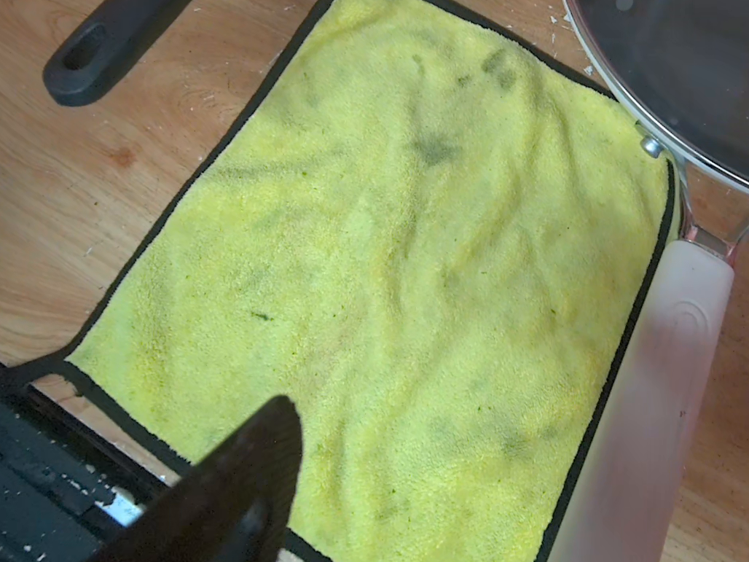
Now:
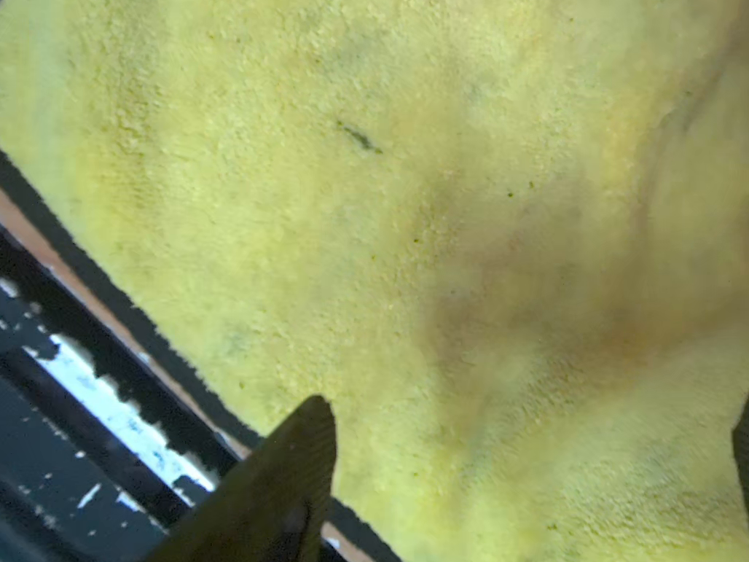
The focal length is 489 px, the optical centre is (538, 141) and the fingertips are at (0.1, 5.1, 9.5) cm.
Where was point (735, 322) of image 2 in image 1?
[456, 335]
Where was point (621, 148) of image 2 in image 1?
[375, 274]
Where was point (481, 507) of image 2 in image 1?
[349, 492]
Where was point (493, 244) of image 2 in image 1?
[331, 342]
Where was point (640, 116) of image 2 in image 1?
[379, 257]
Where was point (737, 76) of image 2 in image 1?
[423, 227]
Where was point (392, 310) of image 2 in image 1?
[286, 394]
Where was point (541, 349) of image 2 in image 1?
[364, 387]
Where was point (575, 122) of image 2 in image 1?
[357, 272]
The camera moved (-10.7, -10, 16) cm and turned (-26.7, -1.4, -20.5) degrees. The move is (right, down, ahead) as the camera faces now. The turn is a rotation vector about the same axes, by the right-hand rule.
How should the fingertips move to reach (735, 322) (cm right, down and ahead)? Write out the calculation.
In image 1: (456, 335)
Lens distortion: small
With the camera's turn undone = (456, 335) rotated by (26.7, 1.4, 20.5) degrees = (453, 66)
Parallax in x = 453 - 735 = -282 px
Pixels from centre = 453 - 538 = -85 px
Depth = (focal length * move right - pixels from centre * move ahead) / parallax = (489 * (-10.7) - (-85) * 16) / (-282) = (-5232.3 - (-1360)) / (-282) = -3872.3 / (-282) = 13.7 cm
Right of the camera ~ 5.5 cm
Down from the camera ~ 4.7 cm
From the fingertips = (right, down, depth) - fingertips = (5.5, 4.7, 13.7) - (0.1, 5.1, 9.5) = (5.4, -0.4, 4.2) cm
Between the fingers? no
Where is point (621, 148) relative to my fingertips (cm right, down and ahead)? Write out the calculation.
In image 1: (375, 274)
Lens distortion: small
With the camera's turn undone = (375, 274) rotated by (26.7, 1.4, 20.5) degrees = (391, -18)
Parallax in x = 391 - 621 = -230 px
Pixels from centre = 391 - 538 = -147 px
Depth = (focal length * move right - pixels from centre * move ahead) / parallax = (489 * (-10.7) - (-147) * 16) / (-230) = (-5232.3 - (-2352)) / (-230) = -2880.3 / (-230) = 12.5 cm
Right of the camera = (x - centre x) * depth / focal length = (621 - 538) * 12.5 / 489 = 2.1 cm
Down from the camera = (y - centre y) * depth / focal length = (148 - 141) * 12.5 / 489 = 0.2 cm
From the fingertips = (right, down, depth) - fingertips = (2.1, 0.2, 12.5) - (0.1, 5.1, 9.5) = (2.0, -4.9, 3.0) cm
Between the fingers? no
